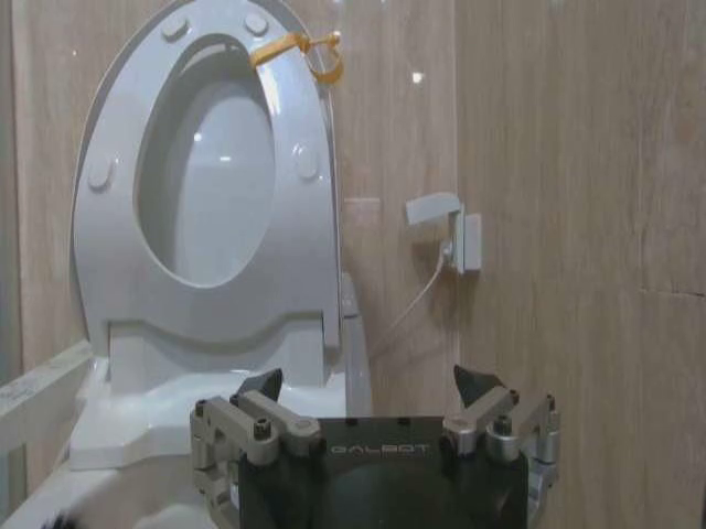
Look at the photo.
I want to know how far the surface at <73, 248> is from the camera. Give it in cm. I'd estimate 48.6 cm.
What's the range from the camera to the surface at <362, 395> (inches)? Its depth is about 24.1 in.
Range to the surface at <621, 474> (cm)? Roughly 35.3 cm.
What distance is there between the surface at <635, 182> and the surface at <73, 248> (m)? roughly 0.679 m
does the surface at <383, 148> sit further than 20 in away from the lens yes
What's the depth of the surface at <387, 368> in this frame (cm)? About 81.7 cm from the camera.
